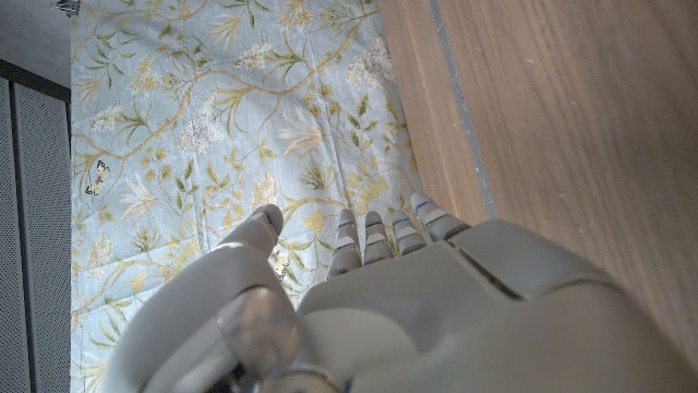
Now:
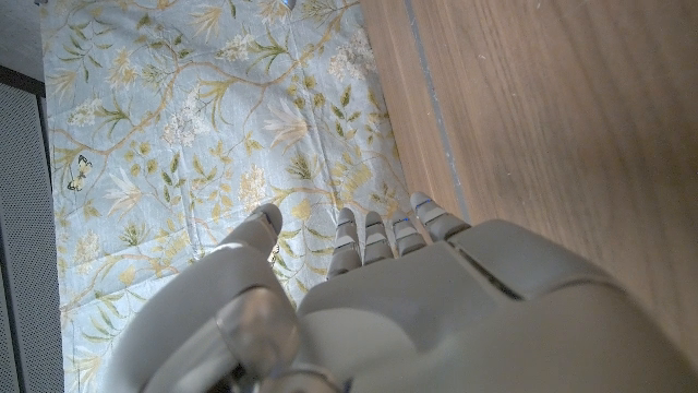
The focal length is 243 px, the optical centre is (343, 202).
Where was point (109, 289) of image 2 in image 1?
[118, 296]
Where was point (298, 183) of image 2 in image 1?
[311, 194]
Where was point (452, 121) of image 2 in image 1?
[484, 133]
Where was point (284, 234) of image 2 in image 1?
[294, 245]
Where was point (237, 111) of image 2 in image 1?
[251, 119]
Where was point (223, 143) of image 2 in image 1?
[236, 151]
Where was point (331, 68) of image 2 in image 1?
[347, 77]
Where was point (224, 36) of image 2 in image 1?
[242, 45]
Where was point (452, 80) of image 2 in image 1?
[486, 87]
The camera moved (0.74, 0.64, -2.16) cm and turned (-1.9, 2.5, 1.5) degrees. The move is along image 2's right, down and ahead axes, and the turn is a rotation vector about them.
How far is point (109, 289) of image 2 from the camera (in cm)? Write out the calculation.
Same point in image 1: (118, 296)
Lens distortion: small, but non-square pixels can throw off triangulation
Depth: about 55.2 cm
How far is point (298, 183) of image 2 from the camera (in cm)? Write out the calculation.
Same point in image 1: (311, 194)
Lens distortion: small
Corrected for the turn = (311, 194) rotated by (1.9, -2.5, -1.5) degrees = (300, 187)
Shift in y = 187 - 183 = 4 px, too small to triangulate
Depth: about 51.1 cm
